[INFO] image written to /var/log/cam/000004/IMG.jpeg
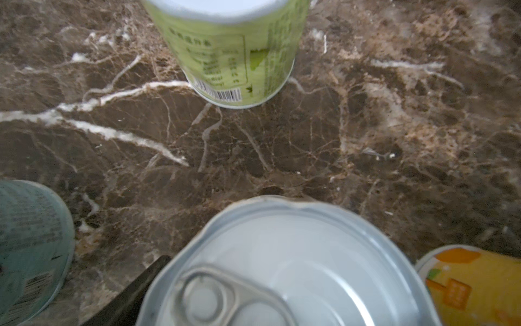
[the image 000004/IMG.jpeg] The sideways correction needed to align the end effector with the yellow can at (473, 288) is 9.1 centimeters to the right.
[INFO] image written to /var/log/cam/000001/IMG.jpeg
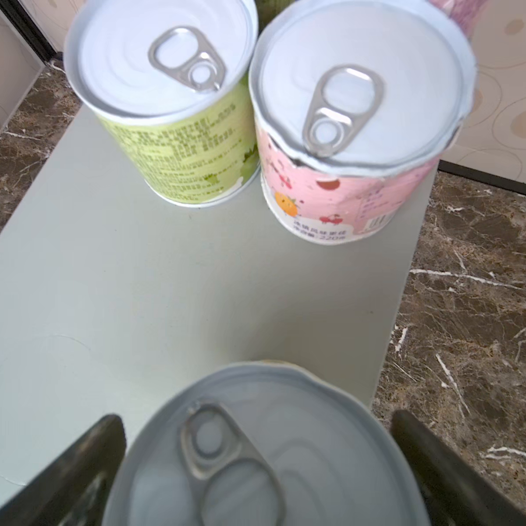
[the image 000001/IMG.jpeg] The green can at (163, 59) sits 12.8 centimeters from the gripper's fingertips.
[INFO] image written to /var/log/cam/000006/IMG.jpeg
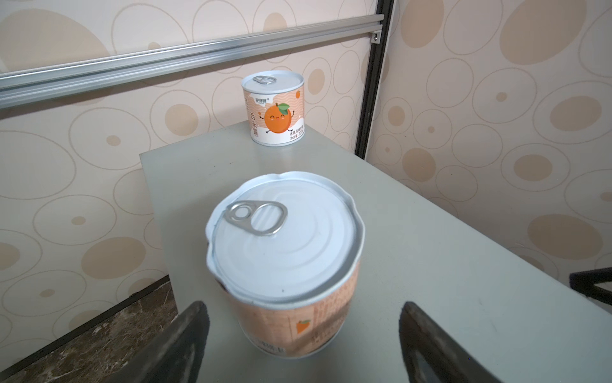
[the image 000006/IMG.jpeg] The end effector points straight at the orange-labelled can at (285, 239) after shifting 0.7 centimeters to the left and 2.7 centimeters up.
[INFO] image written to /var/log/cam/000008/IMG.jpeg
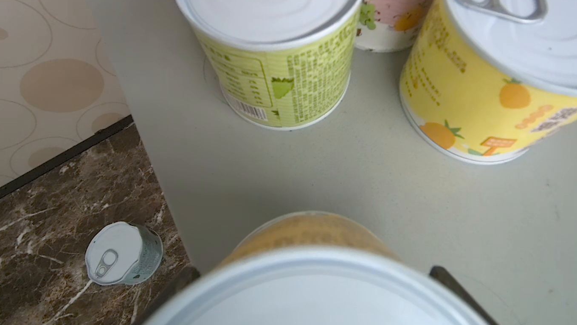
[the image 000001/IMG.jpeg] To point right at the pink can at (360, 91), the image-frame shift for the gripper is up.
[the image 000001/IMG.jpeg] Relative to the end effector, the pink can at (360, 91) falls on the right.
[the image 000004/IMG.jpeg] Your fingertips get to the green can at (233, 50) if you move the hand 0.8 centimeters to the left, 9.2 centimeters up and 1.8 centimeters forward.
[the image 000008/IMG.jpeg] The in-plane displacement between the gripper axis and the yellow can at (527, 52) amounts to 7.3 centimeters to the right and 6.4 centimeters up.
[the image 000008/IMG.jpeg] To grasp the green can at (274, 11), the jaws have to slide left.
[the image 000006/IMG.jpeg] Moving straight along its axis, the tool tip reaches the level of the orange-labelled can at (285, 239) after 1.6 centimeters.
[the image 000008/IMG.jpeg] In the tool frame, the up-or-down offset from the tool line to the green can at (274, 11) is 7.4 centimeters up.
